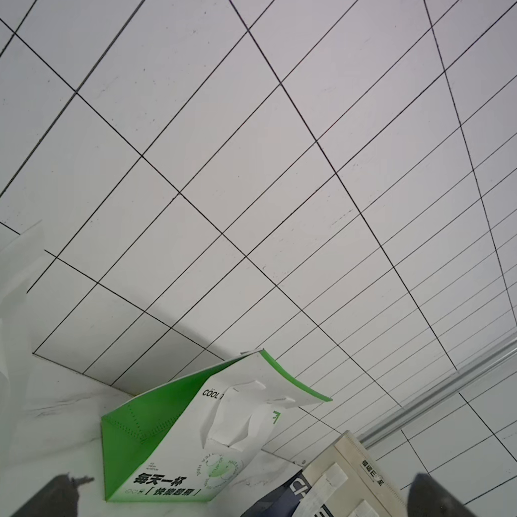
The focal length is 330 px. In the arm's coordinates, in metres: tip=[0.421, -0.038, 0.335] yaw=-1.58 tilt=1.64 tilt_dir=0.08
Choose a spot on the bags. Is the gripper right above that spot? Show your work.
Bags: at (183, 453)
Where the gripper would land: below the image
Offset right in the image: about 0.135 m
Offset up in the image: about 0.268 m
Image right, in the arm's axes = (cos(yaw), sin(yaw)) = (cos(-1.58), sin(-1.58)) = (-0.009, -1.000)
Image up, in the arm's axes = (-sin(yaw), cos(yaw)) = (1.000, -0.009)
Move = offset right * image right + offset up * image up = 0.135 * (-0.009, -1.000) + 0.268 * (1.000, -0.009) = (0.267, -0.137) m
Target = tip + move = (0.421, -0.038) + (0.267, -0.137) = (0.688, -0.175) m
Length of the move = sqrt(0.267^2 + (-0.137)^2) = 0.300 m
Lined up (within 0.02 m)? 0.300 >= 0.02, so no
